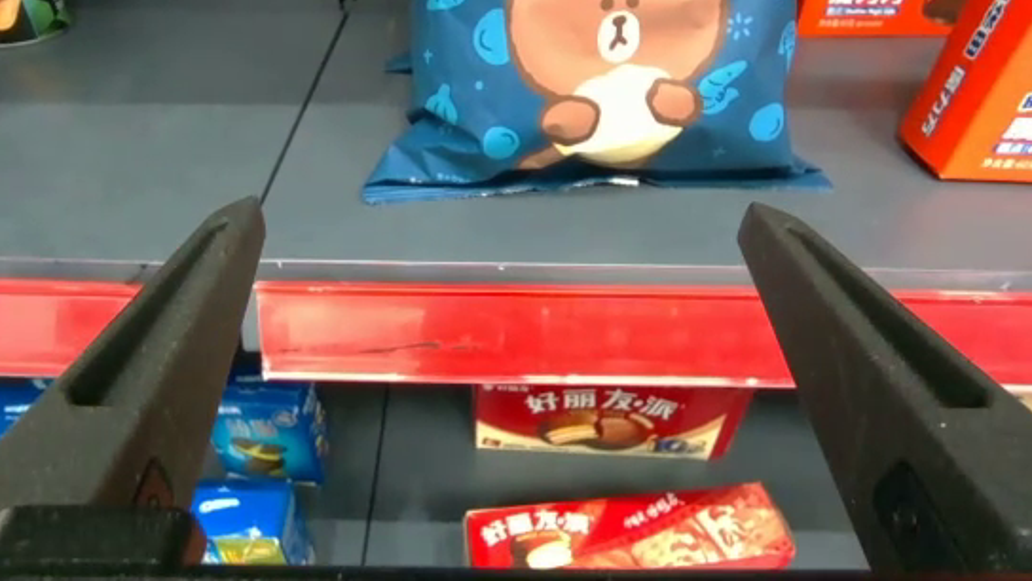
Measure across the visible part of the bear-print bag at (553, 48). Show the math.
True size ≈ 16.5 cm
Edges: (413, 50), (794, 47)
Size in the image = √((794 − 413)² + (50 − 47)²) = 381 px
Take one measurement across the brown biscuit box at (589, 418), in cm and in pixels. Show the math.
True size ≈ 26.5 cm
Edges: (476, 414), (736, 424)
Size in the image = √((736 − 476)² + (424 − 414)²) = 260 px
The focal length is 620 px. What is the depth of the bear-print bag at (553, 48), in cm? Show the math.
Distance from the camera = focal length × true size / size in the image = 620 × 16.5 / 381 = 26.9 cm
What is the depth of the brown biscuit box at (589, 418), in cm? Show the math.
Distance from the camera = focal length × true size / size in the image = 620 × 26.5 / 260 = 63.2 cm
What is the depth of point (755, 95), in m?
0.268
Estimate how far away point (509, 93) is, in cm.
25.3
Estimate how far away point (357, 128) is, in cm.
33.8
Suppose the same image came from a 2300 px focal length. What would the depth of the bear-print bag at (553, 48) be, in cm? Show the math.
Distance from the camera = focal length × true size / size in the image = 2300 × 16.5 / 381 = 99.6 cm
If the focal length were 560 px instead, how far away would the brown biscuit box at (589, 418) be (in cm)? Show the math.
Distance from the camera = focal length × true size / size in the image = 560 × 26.5 / 260 = 57.1 cm
